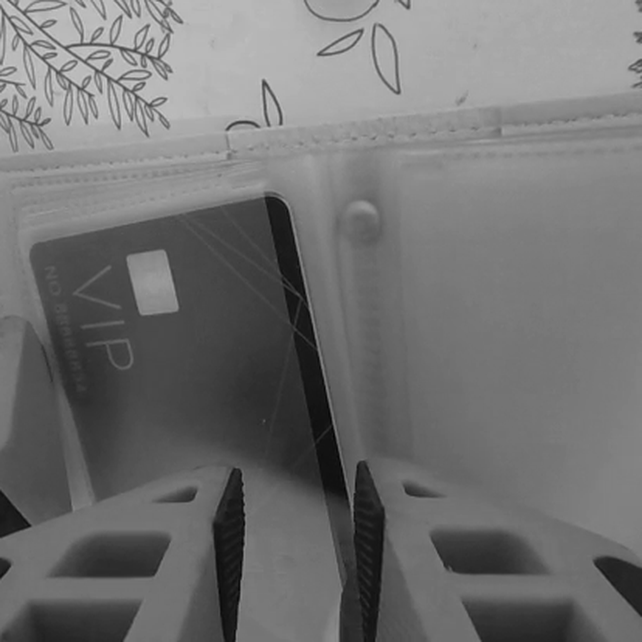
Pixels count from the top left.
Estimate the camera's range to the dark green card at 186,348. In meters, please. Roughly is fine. 0.11 m
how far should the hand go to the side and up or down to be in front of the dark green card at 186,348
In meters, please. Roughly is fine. left: 0.02 m, up: 0.01 m
